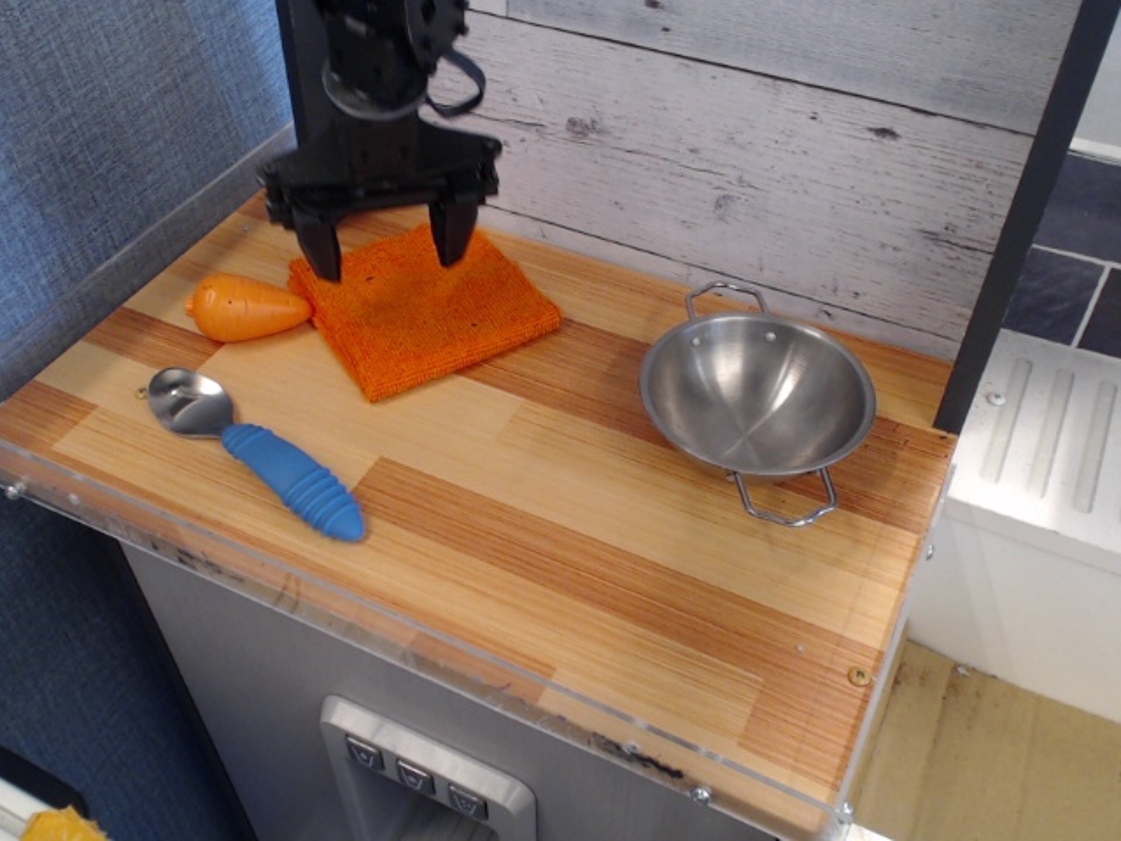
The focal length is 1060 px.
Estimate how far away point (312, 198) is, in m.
0.449
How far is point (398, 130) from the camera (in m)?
0.421
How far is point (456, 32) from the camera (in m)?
0.405
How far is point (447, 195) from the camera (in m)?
0.464
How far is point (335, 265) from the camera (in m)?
0.479
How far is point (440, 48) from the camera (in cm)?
39.7
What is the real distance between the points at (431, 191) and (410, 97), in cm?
6.6
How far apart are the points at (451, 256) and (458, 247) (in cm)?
0.7
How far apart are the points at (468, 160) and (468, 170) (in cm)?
1.1
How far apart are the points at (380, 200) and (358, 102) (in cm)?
6.7
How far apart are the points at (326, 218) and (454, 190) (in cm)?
5.6
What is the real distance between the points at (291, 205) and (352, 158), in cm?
4.1
